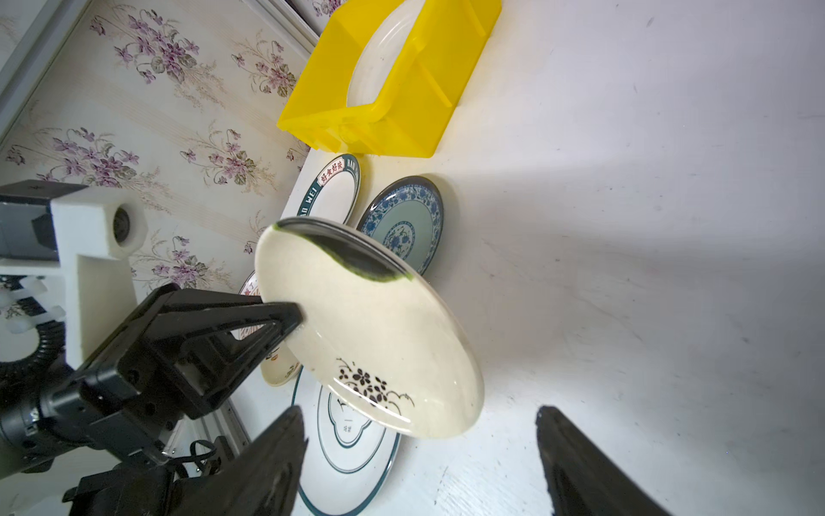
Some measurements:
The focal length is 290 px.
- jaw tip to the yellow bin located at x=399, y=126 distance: 29 cm
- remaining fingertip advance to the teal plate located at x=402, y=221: 27 cm
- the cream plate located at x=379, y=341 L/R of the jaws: left
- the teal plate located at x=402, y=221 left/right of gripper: left
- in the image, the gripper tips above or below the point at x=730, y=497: above
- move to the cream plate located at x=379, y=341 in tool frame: left: 2 cm; down: 4 cm; forward: 7 cm
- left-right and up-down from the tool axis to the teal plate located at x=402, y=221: left: 1 cm; down: 4 cm
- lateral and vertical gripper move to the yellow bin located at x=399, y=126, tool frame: left: 2 cm; up: 6 cm
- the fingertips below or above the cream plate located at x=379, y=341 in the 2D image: below
